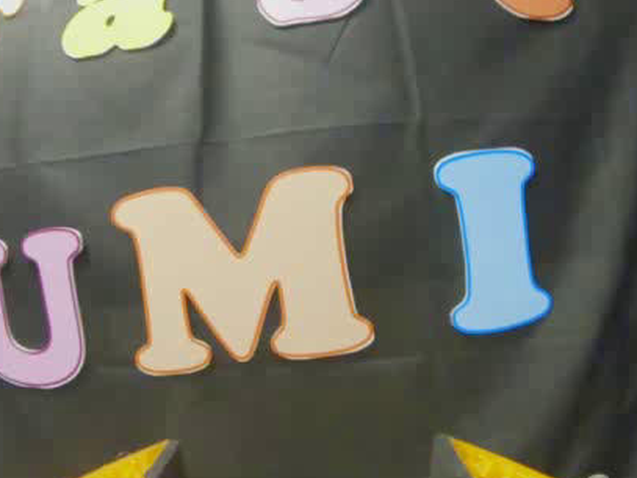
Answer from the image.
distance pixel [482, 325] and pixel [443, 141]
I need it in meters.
0.315
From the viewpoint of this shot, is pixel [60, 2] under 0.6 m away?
no
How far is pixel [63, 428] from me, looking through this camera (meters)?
0.721
